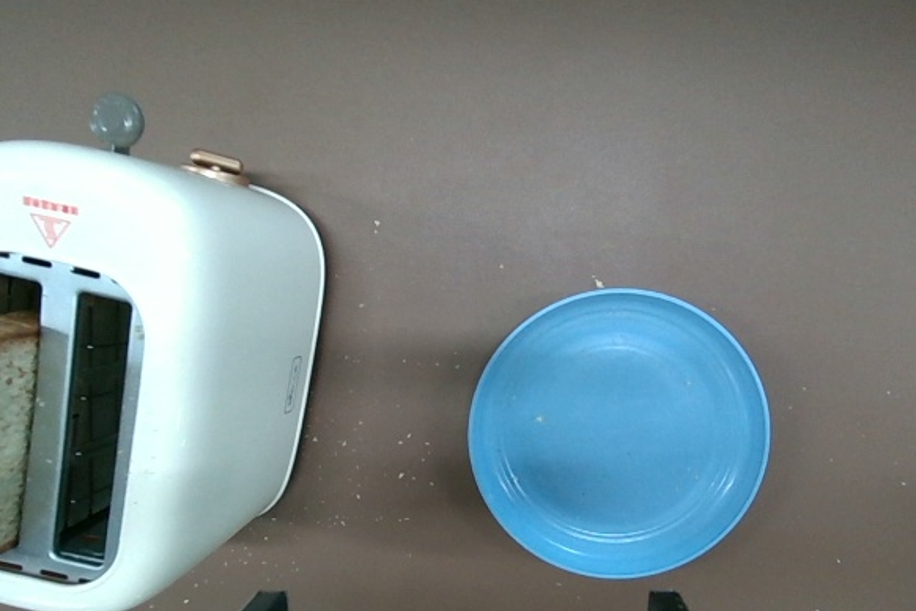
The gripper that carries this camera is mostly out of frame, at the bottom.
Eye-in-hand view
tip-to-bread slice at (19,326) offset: left 207 mm / up 74 mm / forward 110 mm
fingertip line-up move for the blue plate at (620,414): right 87 mm / up 12 mm
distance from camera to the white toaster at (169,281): 265 mm
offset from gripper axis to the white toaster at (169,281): left 139 mm / up 94 mm
